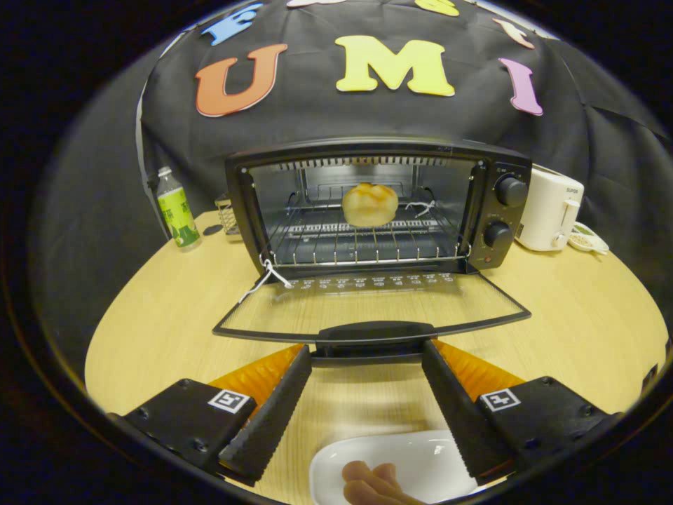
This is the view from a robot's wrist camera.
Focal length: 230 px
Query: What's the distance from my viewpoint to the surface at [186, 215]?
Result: Approx. 37cm.
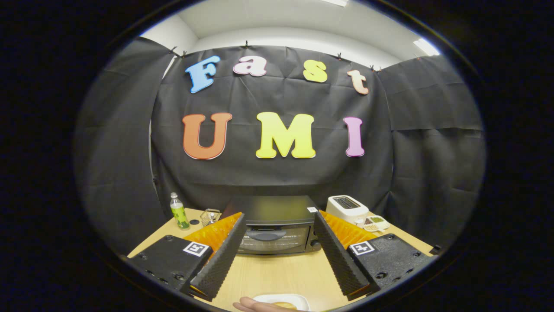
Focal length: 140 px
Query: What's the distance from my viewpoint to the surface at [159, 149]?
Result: Approx. 67cm.
